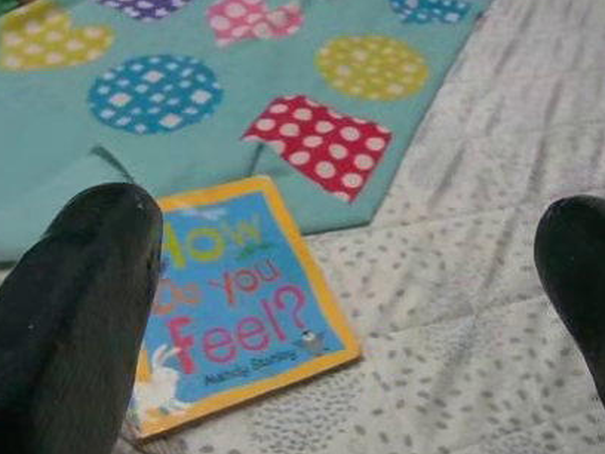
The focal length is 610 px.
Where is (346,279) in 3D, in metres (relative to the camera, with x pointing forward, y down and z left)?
(0.511, 0.044, -0.036)

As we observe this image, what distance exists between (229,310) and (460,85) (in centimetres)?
41.2

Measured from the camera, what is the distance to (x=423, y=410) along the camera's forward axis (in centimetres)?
44.1

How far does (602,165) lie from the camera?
63.4cm

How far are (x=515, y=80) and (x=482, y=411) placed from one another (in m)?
0.439

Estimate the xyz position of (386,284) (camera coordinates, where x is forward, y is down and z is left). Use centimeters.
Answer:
(51.1, 4.8, -7.0)

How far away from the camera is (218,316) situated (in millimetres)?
463

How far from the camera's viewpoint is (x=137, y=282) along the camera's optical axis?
0.297ft

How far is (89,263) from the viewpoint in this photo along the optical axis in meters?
0.075

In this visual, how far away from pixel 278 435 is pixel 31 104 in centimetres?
41.7

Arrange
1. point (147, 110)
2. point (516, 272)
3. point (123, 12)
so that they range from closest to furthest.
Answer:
point (516, 272) < point (147, 110) < point (123, 12)

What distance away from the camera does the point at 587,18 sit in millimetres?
849

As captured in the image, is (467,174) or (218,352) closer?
(218,352)

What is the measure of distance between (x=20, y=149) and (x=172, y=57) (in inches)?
8.06

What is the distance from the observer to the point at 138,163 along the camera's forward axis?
56.3 centimetres

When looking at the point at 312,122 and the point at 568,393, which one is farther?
the point at 312,122

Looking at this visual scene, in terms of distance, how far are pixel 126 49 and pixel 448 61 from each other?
1.270 feet

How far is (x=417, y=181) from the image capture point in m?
0.592

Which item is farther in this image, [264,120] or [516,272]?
[264,120]

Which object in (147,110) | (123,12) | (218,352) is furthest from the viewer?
(123,12)

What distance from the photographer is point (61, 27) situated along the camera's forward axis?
698 mm

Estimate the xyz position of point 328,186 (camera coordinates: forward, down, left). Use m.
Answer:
(0.570, -0.039, -0.024)

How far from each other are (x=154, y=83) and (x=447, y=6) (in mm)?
433
